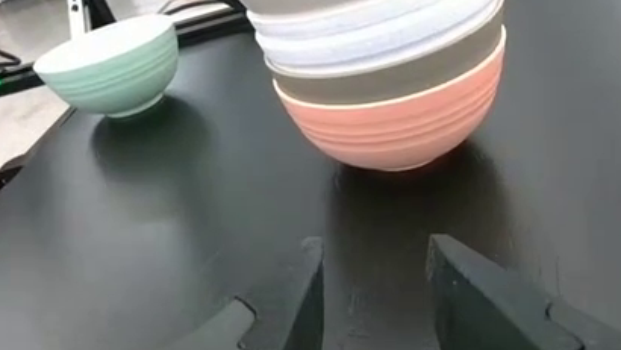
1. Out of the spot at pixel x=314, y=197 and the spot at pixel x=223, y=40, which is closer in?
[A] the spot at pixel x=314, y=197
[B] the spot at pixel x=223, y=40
A
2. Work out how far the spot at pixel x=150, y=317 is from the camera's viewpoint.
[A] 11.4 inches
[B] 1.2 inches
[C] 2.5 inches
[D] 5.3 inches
A
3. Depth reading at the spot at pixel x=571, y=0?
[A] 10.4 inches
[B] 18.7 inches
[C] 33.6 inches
B
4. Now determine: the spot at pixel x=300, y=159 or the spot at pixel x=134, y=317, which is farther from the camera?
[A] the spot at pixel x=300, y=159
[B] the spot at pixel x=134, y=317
A
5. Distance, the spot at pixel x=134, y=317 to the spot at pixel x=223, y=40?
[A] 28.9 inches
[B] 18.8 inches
B
